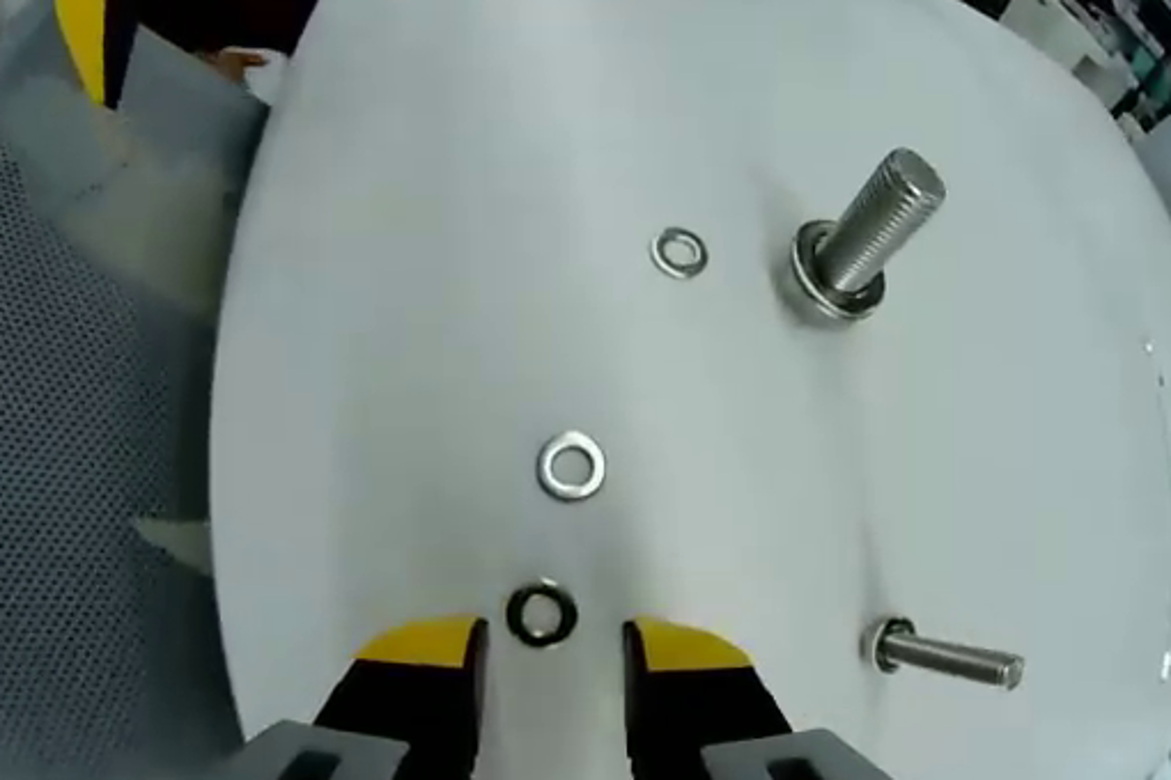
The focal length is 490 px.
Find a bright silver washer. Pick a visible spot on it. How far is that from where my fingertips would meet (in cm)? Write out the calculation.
Where the fingertips would meet: pixel (546, 634), depth ≈ 12.5 cm
Bright silver washer: pixel (572, 464), depth ≈ 13.6 cm
Forward = object depth - fingertip depth = 13.6 - 12.5 = 1.1 cm
Right of the fingertips ≈ 0.7 cm
Down from the fingertips ≈ -4.7 cm
Distance = sqrt(forward^2 + right^2 + down^2) = sqrt(1.1^2 + 0.7^2 + (-4.7)^2) = 4.9 cm
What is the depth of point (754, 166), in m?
0.161
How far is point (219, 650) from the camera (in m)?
0.136
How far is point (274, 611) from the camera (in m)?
0.131
